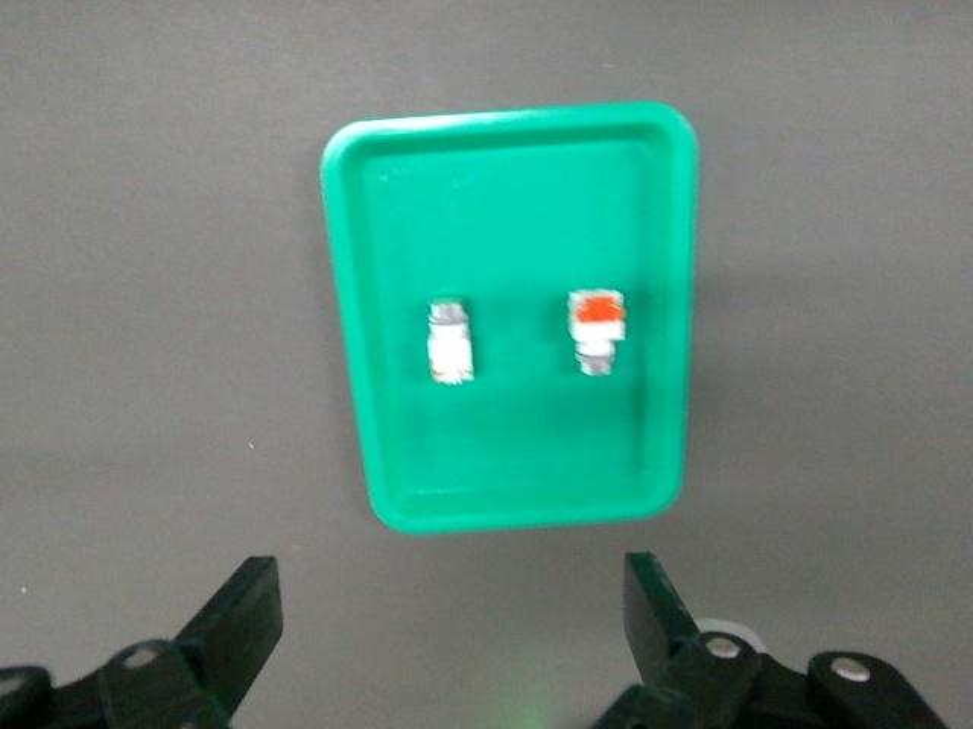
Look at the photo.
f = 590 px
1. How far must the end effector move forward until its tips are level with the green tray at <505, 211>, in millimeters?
299 mm along the approach axis.
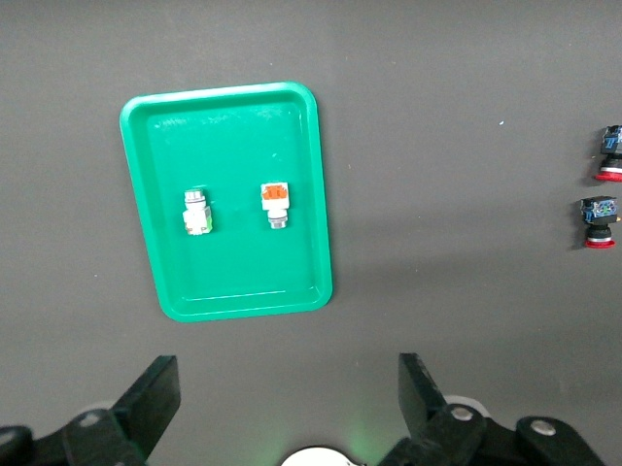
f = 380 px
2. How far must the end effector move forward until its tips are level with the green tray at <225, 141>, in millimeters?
386 mm along the approach axis.
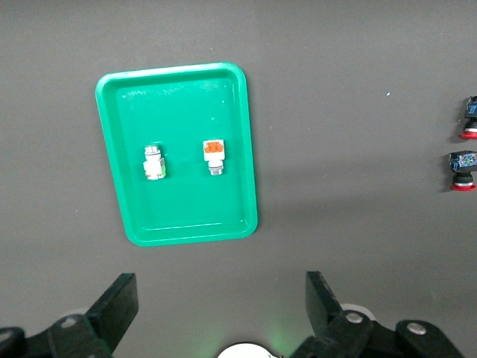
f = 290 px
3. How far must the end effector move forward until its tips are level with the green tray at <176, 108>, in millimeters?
387 mm along the approach axis.
